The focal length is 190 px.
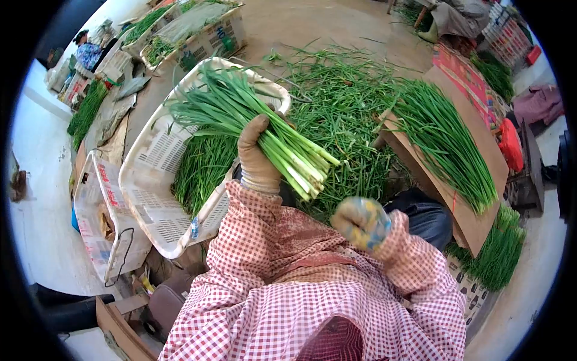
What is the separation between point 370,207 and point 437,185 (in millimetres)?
330

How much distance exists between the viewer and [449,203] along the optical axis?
384mm

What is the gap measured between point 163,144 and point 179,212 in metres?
0.334

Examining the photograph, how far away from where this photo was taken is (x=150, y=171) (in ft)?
2.308

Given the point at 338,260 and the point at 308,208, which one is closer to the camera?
the point at 338,260

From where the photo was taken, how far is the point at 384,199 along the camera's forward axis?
80.3 cm

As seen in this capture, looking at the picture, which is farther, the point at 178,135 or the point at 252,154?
the point at 178,135

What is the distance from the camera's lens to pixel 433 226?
35.8 cm

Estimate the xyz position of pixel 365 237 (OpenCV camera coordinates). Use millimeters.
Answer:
(111, 91, 246)

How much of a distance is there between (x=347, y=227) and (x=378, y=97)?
880mm

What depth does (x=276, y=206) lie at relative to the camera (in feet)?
0.989

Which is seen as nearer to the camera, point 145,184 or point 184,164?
point 145,184

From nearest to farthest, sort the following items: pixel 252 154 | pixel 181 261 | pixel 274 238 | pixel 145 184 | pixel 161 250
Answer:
1. pixel 252 154
2. pixel 274 238
3. pixel 161 250
4. pixel 145 184
5. pixel 181 261

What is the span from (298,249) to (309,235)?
0.076m

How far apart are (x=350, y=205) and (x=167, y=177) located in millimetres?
925

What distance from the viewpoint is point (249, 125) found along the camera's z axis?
0.256 meters

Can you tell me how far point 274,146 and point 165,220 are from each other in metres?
0.657

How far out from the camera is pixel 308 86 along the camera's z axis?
934 mm

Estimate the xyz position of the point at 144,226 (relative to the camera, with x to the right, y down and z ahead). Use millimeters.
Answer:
(-518, 177, 487)

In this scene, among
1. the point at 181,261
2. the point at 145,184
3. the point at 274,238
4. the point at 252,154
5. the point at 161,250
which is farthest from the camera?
the point at 181,261

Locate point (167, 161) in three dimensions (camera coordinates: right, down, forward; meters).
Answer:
(-0.624, -0.076, 0.783)

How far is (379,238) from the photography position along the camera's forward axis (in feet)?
0.784

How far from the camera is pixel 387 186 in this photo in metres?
0.807
